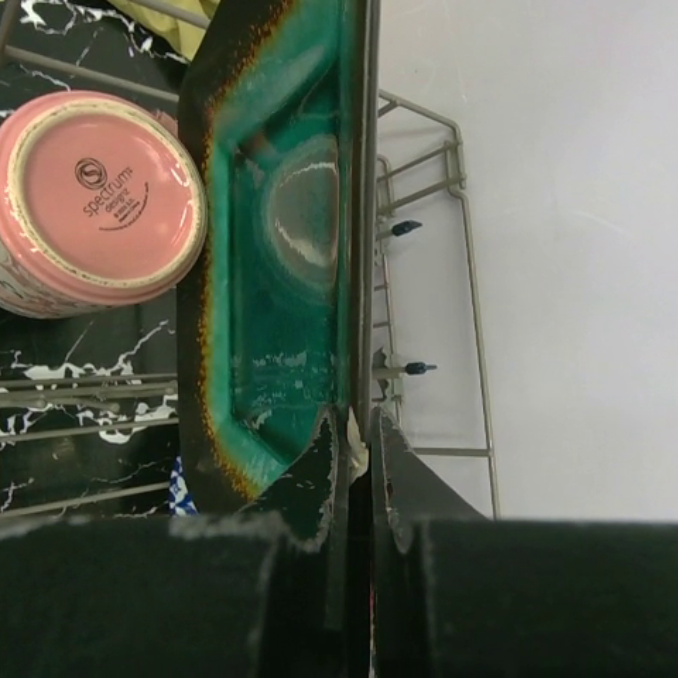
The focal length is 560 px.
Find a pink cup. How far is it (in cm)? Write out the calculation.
Location: (79, 218)
Edge pixels: (54, 93), (95, 310)
Size in pixels = sqrt((95 - 54)^2 + (310 - 93)^2) = 221 px
Real size: about 8.3 cm
Distance = focal length * real size / size in pixels = 560 * 8.3 / 221 = 21.0 cm
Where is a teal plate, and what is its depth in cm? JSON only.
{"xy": [277, 113], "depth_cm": 18.0}
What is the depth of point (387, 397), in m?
0.426
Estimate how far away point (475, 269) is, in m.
0.376
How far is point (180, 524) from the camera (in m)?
0.034
